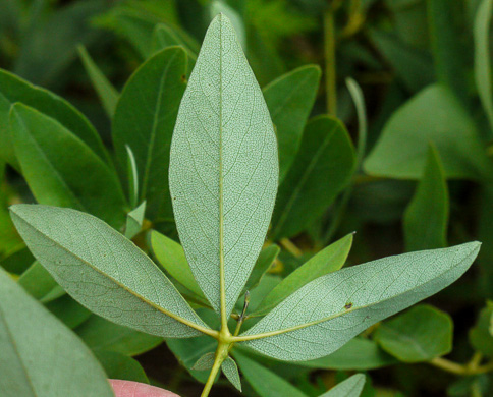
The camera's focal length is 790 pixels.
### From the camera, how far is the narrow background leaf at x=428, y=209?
approximately 9.2 in

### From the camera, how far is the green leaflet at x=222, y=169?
approximately 6.6 in

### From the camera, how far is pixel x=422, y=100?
approximately 10.3 in

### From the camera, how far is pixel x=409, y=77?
approximately 11.3 in

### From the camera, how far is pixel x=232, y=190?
approximately 6.6 in

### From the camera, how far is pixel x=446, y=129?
approximately 10.3 in

